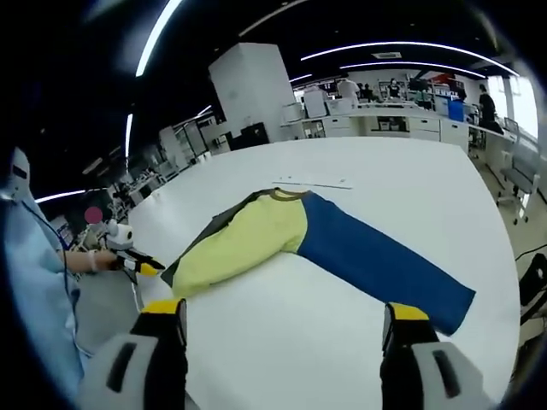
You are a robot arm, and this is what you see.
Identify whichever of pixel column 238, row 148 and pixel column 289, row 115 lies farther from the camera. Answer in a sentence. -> I'd go with pixel column 238, row 148.
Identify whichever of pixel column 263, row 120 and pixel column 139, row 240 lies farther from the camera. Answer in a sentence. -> I'd go with pixel column 263, row 120.
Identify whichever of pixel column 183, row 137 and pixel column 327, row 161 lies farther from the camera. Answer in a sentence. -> I'd go with pixel column 183, row 137.
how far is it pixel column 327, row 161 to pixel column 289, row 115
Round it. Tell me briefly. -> Just about 2.3 meters.
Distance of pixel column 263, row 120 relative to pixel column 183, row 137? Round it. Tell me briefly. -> Straight line: 4.1 meters.
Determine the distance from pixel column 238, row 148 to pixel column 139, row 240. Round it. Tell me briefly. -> About 2.8 meters apart.
